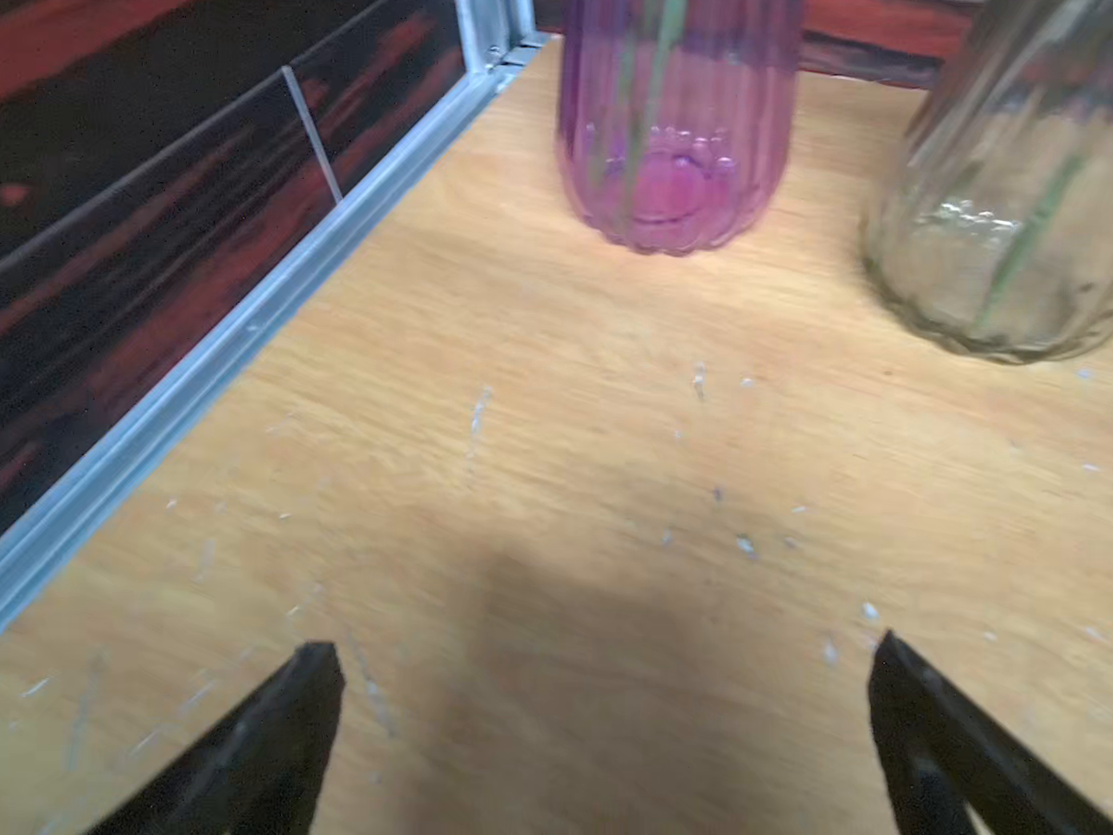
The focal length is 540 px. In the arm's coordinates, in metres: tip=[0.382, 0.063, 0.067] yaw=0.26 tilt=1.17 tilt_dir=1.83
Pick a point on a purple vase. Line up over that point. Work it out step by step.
Purple vase: at (675, 122)
Spot straight below the gripper: (593, 727)
Error right in the picture ≈ 0.033 m
Error up in the picture ≈ 0.179 m
Picture right, in the arm's axes = (cos(yaw), sin(yaw)) = (cos(0.26), sin(0.26)) = (0.966, 0.257)
Picture up, in the arm's axes = (-sin(yaw), cos(yaw)) = (-0.257, 0.966)
Move = error right × picture right + error up × picture up = 0.033 × (0.966, 0.257) + 0.179 × (-0.257, 0.966) = (-0.014, 0.181) m
Target = tip + move = (0.382, 0.063) + (-0.014, 0.181) = (0.368, 0.244) m
Length of the move = √((-0.014)² + 0.181²) = 0.182 m
Lined up before the move (within 0.02 m)? 0.182 ≥ 0.02, so no
